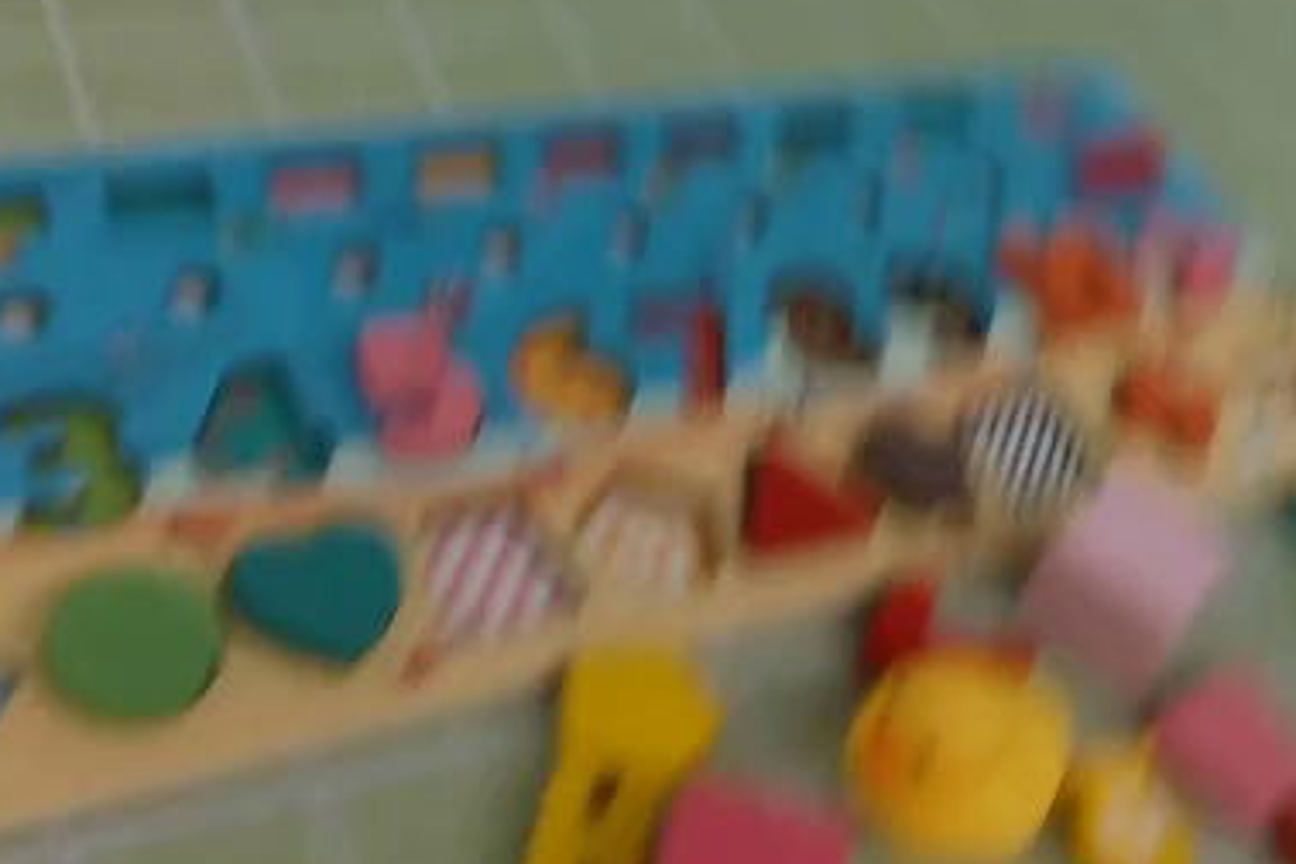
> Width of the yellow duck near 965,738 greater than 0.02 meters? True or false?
True
